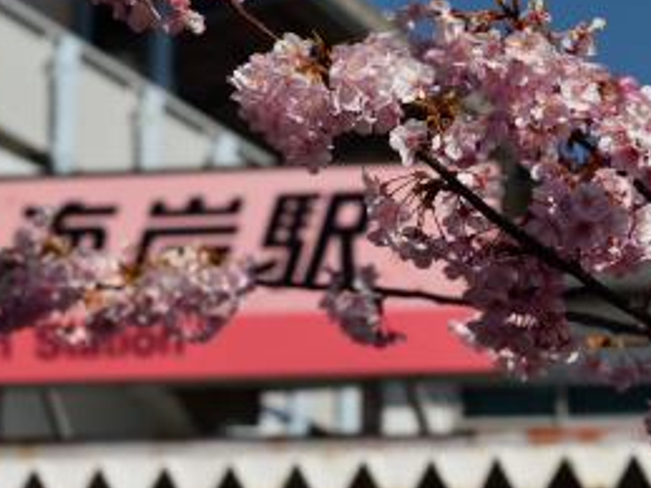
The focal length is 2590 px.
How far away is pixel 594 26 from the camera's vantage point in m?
4.74

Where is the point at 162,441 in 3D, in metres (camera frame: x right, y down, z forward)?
(-0.73, 0.89, 11.79)

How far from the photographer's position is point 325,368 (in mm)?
13274

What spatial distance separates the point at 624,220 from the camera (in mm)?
4810

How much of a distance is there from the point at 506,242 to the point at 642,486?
5.87 meters

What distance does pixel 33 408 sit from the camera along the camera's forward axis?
2184 centimetres

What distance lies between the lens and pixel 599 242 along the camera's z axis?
190 inches

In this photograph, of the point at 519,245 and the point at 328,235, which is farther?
the point at 328,235

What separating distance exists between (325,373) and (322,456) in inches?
80.2

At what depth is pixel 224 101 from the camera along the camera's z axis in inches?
1377

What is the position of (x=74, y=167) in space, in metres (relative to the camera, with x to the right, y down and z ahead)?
(-2.20, -0.67, 22.93)

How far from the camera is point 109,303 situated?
347 inches

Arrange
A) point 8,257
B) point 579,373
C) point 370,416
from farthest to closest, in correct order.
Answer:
point 370,416 → point 8,257 → point 579,373

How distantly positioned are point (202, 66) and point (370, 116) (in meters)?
28.7

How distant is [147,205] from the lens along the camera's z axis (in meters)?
14.3

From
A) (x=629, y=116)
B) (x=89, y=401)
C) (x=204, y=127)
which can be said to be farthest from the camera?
(x=204, y=127)

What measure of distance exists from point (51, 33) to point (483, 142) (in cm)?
1821

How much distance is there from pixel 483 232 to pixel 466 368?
777 centimetres

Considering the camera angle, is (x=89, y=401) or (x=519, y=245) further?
(x=89, y=401)

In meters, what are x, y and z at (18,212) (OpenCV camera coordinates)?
(-1.69, -0.18, 14.52)

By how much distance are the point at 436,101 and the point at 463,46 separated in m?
0.11

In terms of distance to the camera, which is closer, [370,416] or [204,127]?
[370,416]

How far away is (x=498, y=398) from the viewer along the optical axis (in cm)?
2291
